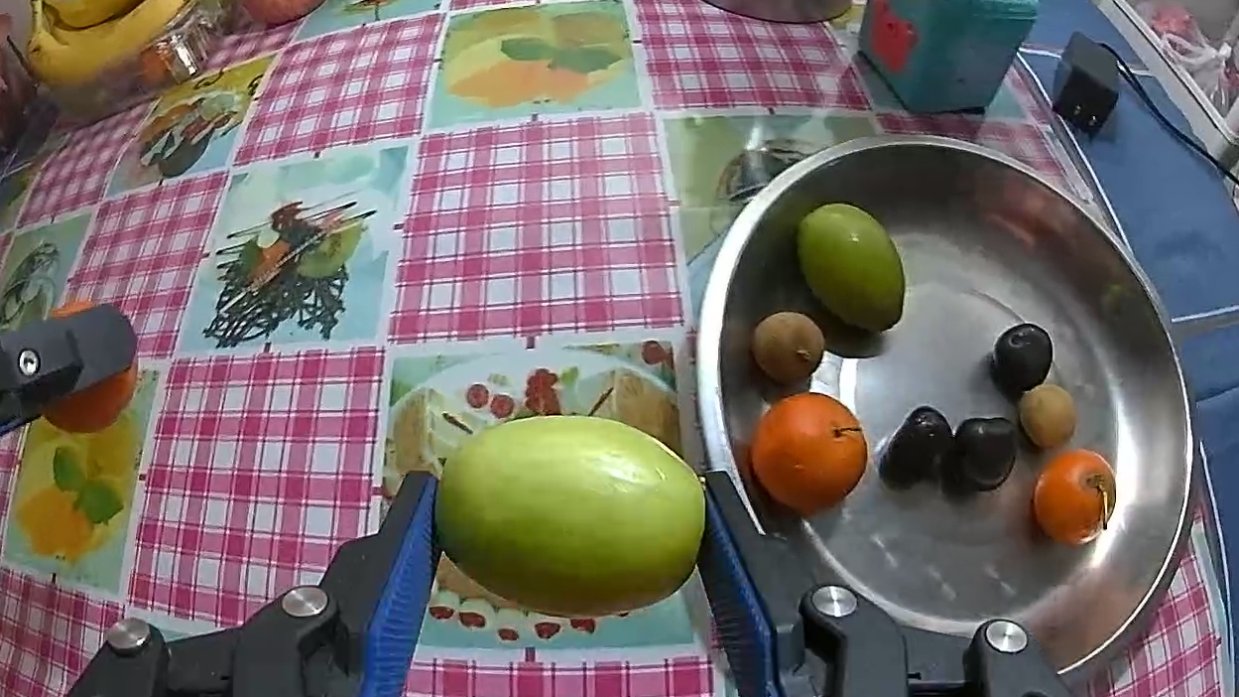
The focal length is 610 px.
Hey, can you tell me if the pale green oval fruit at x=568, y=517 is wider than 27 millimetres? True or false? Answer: True
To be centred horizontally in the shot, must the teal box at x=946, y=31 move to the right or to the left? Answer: left
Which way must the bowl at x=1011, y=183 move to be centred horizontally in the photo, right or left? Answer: left
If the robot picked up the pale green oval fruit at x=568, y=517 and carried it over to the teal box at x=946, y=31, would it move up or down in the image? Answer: up
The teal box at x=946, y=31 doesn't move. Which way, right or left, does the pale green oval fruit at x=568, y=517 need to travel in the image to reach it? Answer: right
